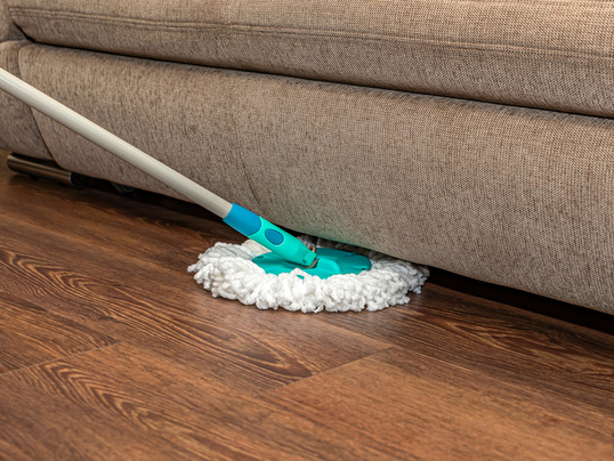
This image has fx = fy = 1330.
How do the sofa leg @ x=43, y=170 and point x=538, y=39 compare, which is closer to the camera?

point x=538, y=39

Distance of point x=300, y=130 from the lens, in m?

about 1.7 m

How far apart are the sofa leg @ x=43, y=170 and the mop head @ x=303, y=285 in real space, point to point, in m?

about 0.7 m

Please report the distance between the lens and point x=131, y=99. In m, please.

about 1.9 m

